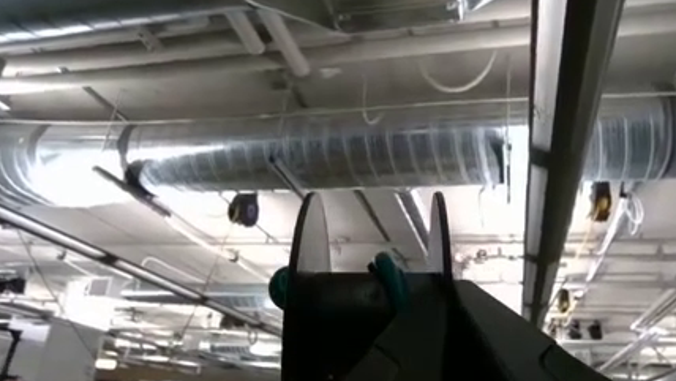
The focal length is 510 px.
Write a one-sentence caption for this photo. A robot gripper points up toward a ceiling lined with metal ducts, pipes and beams.
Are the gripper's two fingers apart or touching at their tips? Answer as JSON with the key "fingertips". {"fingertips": "apart"}
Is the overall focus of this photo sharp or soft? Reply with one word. Soft
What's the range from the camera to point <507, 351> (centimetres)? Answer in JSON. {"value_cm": 7}
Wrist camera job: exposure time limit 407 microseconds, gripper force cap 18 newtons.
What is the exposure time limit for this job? The exposure time limit is 407 microseconds.
